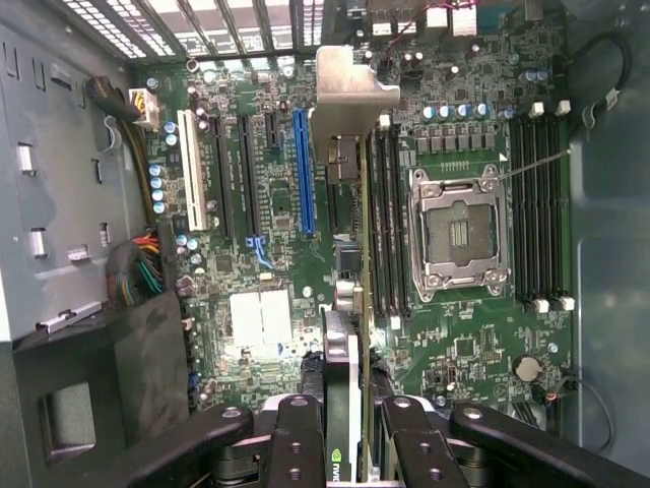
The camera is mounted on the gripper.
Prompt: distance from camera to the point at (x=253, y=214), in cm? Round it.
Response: 30 centimetres

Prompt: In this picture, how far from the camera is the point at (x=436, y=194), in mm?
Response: 305 millimetres

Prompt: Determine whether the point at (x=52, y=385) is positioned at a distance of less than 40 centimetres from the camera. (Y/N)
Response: Y

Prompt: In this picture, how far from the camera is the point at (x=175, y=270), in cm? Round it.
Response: 30 centimetres

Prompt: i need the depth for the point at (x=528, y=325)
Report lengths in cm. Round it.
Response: 32 centimetres

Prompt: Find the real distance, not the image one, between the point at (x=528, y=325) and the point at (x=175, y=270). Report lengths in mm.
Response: 282 millimetres

